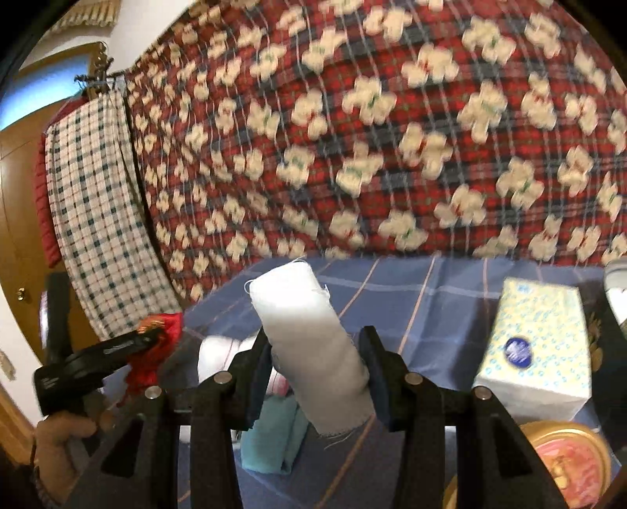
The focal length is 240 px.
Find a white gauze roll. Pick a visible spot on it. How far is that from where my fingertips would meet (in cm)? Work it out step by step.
Where the fingertips would meet: pixel (318, 336), depth ≈ 12.9 cm
White gauze roll: pixel (314, 352), depth ≈ 9.3 cm
Ahead = object depth - fingertip depth = 9.3 - 12.9 = -3.6 cm
Right of the fingertips ≈ -0.2 cm
Down from the fingertips ≈ -0.3 cm
Distance = √(ahead² + right² + down²) = √((-3.6)² + (-0.2)² + (-0.3)²) = 3.6 cm
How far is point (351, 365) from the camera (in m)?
0.094
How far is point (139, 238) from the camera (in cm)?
67.2
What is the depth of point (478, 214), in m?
0.281
